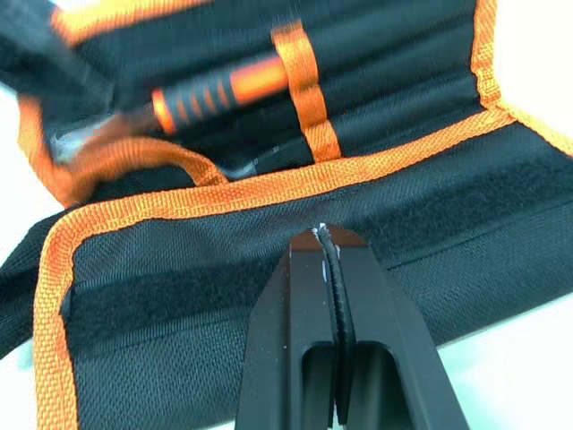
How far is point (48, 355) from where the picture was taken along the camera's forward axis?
8.7 cm

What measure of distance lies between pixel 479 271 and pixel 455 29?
0.281 feet

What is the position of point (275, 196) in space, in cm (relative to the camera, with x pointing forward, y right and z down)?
(11.6, -0.4, -0.5)

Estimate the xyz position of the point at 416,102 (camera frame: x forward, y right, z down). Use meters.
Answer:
(0.124, 0.046, -0.038)

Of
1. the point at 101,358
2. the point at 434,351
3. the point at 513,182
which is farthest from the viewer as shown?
the point at 513,182

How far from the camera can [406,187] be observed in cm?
11.4

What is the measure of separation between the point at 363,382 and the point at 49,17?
0.128 metres

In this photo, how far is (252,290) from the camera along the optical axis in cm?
9.9

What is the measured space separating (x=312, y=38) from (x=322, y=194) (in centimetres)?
5.0

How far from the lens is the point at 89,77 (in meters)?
0.109

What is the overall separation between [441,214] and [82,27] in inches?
4.83

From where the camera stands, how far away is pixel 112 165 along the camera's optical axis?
116 mm

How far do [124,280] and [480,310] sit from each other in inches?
3.87

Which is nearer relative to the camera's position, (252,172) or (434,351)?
(434,351)

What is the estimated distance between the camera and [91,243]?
0.104 m

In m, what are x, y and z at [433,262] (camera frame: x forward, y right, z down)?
(0.100, 0.042, 0.014)

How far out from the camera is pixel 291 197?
0.379 ft

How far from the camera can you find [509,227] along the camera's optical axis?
0.105m

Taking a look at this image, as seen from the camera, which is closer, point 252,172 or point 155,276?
point 155,276

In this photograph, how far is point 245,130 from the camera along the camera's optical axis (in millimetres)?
119

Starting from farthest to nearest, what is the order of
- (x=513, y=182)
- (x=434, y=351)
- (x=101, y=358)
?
(x=513, y=182)
(x=101, y=358)
(x=434, y=351)

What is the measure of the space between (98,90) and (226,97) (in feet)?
0.132

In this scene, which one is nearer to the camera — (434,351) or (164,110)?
(434,351)
